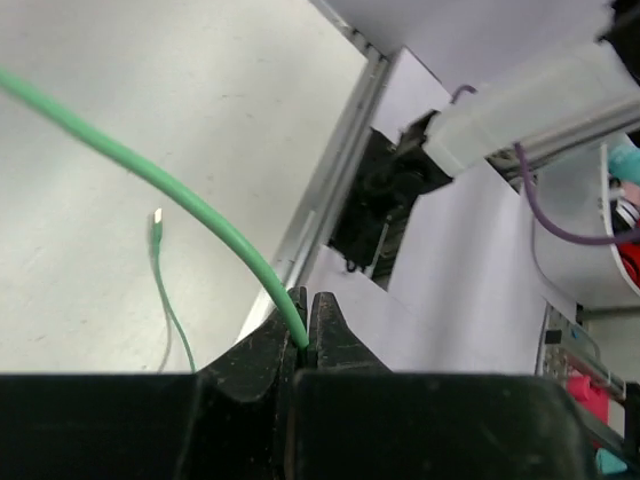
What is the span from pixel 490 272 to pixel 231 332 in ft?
1.593

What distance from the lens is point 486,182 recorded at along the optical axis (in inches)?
31.68

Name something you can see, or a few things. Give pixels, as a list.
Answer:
- cable (142, 166)

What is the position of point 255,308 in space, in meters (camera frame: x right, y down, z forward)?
(-0.069, 0.075, 0.487)

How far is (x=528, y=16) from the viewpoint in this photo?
63.7 cm

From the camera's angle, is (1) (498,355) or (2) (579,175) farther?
(2) (579,175)

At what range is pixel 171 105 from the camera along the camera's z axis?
1.585 feet

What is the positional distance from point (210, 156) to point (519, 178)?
0.609 metres

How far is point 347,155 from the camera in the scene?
62.8 centimetres

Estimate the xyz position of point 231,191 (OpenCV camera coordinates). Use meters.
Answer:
(-0.098, -0.053, 0.503)

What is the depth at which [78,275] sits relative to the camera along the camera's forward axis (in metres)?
0.395

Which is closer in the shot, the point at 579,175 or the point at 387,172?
the point at 387,172

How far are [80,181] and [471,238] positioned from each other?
578mm

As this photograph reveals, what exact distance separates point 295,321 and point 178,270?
0.364 meters

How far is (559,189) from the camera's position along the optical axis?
32.85 inches

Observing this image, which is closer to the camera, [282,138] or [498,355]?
[282,138]

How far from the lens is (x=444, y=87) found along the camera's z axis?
0.788m

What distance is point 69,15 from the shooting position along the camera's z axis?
17.39 inches
